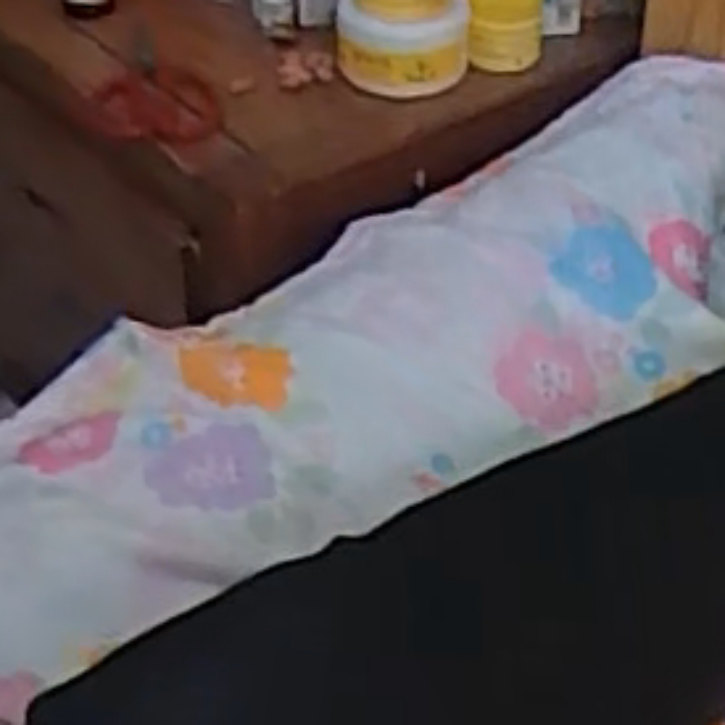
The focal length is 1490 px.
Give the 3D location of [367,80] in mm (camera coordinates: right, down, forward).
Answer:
(4, -207, 1094)

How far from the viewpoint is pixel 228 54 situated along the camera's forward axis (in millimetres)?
1132

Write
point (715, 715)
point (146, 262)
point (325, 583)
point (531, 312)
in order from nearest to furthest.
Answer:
1. point (325, 583)
2. point (715, 715)
3. point (531, 312)
4. point (146, 262)

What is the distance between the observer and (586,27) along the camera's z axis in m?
1.180

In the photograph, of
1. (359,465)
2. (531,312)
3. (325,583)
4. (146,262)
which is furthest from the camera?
(146,262)

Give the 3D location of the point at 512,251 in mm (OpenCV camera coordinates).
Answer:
(92, -68, 916)

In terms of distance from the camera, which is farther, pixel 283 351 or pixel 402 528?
pixel 283 351

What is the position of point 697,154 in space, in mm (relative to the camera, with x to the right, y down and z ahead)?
(216, -134, 964)

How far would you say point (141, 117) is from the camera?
1093mm

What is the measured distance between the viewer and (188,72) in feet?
3.688

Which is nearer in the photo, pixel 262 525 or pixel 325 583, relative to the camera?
pixel 325 583

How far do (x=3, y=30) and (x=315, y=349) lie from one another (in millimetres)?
514

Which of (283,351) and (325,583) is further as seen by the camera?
(283,351)

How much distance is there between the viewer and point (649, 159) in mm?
964

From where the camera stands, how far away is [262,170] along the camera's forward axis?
3.389 feet

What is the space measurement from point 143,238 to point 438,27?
26.6 cm

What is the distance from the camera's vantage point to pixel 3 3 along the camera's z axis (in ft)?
4.064

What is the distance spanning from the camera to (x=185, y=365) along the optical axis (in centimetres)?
84.0

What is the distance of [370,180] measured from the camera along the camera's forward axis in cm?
103.5

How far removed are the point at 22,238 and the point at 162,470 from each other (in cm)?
56.7

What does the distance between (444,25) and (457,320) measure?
0.951ft

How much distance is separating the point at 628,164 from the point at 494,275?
0.435 ft

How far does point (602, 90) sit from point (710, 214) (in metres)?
0.156
